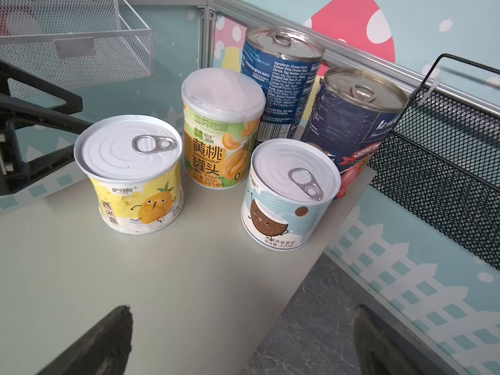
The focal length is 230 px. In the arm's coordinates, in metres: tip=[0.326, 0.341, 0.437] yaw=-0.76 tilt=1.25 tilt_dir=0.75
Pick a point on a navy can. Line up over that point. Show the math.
Navy can: pixel (353, 132)
Spot straight below the gripper: (219, 361)
Offset right in the picture ≈ 0.099 m
Offset up in the picture ≈ 0.140 m
Picture right, in the arm's axes = (cos(yaw), sin(yaw)) = (cos(-0.76), sin(-0.76)) = (0.725, -0.689)
Picture up, in the arm's axes = (-sin(yaw), cos(yaw)) = (0.689, 0.725)
Move = offset right × picture right + offset up × picture up = 0.099 × (0.725, -0.689) + 0.140 × (0.689, 0.725) = (0.168, 0.033) m
New position = tip + move = (0.326, 0.341) + (0.168, 0.033) = (0.494, 0.374) m
Length of the move = √(0.168² + 0.033²) = 0.171 m
Lined up to begin with (within 0.02 m)? 0.171 ≥ 0.02, so no
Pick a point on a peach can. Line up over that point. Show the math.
Peach can: pixel (221, 129)
Spot straight below the gripper: (219, 361)
Offset right in the picture ≈ -0.015 m
Offset up in the picture ≈ 0.138 m
Picture right, in the arm's axes = (cos(yaw), sin(yaw)) = (cos(-0.76), sin(-0.76)) = (0.725, -0.689)
Picture up, in the arm's axes = (-sin(yaw), cos(yaw)) = (0.689, 0.725)
Move = offset right × picture right + offset up × picture up = -0.015 × (0.725, -0.689) + 0.138 × (0.689, 0.725) = (0.084, 0.110) m
New position = tip + move = (0.326, 0.341) + (0.084, 0.110) = (0.410, 0.451) m
Length of the move = √(0.084² + 0.110²) = 0.138 m
Lined up to begin with (within 0.02 m)? 0.138 ≥ 0.02, so no
